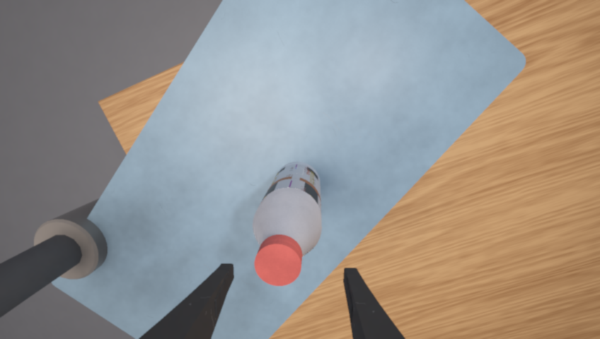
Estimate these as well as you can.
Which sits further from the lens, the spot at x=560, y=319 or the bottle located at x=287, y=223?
spot at x=560, y=319
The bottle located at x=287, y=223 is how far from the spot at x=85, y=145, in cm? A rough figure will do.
130
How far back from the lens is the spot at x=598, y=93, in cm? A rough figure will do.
31
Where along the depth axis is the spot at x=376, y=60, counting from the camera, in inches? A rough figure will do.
12
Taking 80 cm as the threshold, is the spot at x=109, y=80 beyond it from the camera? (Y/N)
Y
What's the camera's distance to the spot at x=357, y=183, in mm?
352
